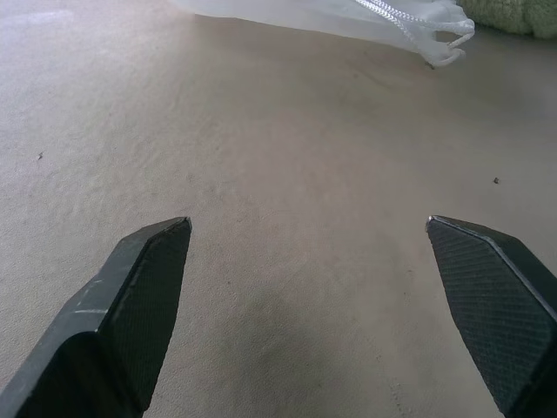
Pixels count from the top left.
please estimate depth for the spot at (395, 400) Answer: 9.7 centimeters
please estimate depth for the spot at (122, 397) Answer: 6.3 centimeters
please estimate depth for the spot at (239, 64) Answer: 18.1 centimeters
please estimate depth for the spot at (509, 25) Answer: 23.1 centimeters
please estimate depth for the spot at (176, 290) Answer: 9.7 centimeters
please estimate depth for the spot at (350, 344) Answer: 10.5 centimeters
